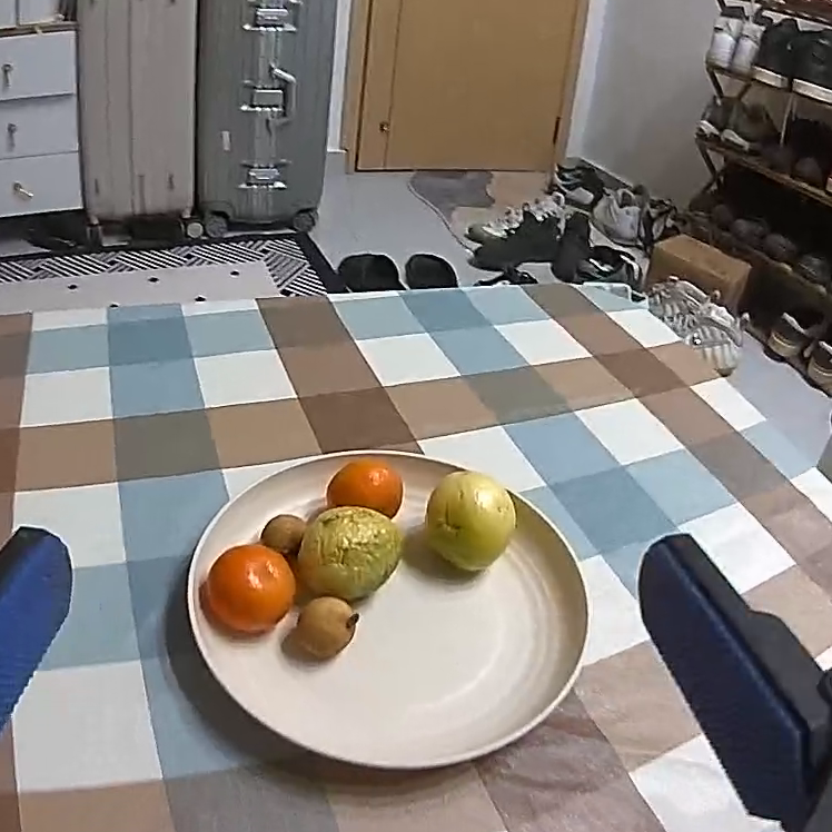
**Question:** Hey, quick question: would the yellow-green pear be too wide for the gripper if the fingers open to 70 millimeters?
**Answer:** No.

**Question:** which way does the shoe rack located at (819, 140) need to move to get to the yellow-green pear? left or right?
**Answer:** Left.

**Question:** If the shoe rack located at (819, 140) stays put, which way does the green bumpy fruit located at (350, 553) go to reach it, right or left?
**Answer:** Right.

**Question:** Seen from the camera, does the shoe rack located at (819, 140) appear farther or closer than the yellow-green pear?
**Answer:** Farther.

